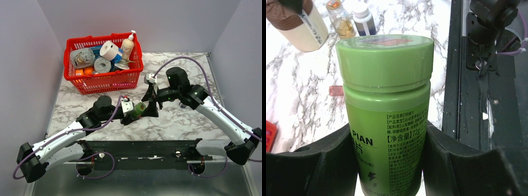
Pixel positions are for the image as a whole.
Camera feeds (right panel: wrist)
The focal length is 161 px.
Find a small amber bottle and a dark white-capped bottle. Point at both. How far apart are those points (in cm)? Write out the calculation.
Small amber bottle: at (340, 18), depth ≈ 41.3 cm
Dark white-capped bottle: at (363, 18), depth ≈ 40.0 cm
Difference across the image ≈ 6.3 cm
Depth difference = 41.3 - 40.0 = 1.3 cm
Straight-line distance = sqrt(difference across the image^2 + depth difference^2) = sqrt(6.3^2 + 1.3^2) = 6.4 cm
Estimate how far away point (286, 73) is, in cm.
43.1
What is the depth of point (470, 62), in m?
0.401
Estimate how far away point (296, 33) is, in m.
0.395
